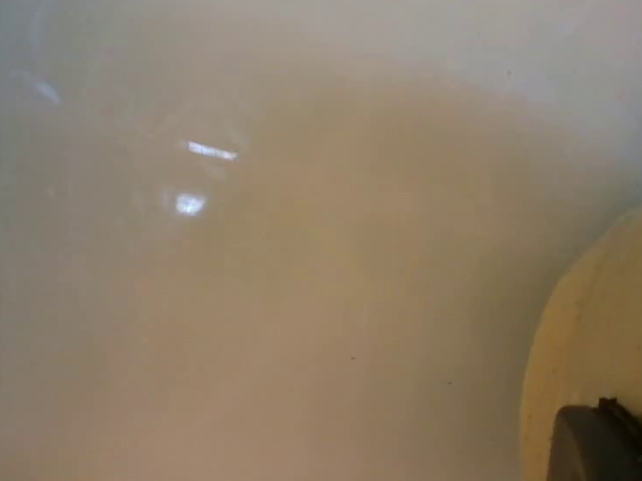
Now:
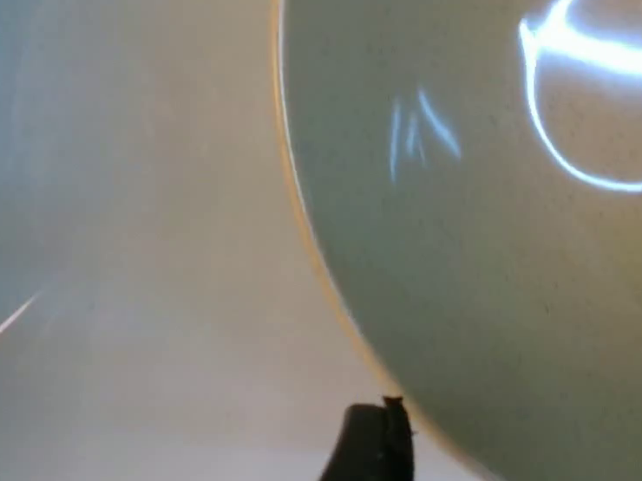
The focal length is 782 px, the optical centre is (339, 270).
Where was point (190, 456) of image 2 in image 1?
out of view
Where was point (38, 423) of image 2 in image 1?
out of view
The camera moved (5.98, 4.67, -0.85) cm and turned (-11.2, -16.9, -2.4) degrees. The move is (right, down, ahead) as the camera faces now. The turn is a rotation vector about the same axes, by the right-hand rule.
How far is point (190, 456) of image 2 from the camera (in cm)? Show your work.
In image 1: out of view, so can't triangulate
Depth: about 23.9 cm
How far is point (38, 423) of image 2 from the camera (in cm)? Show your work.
In image 1: out of view, so can't triangulate
Depth: about 23.1 cm
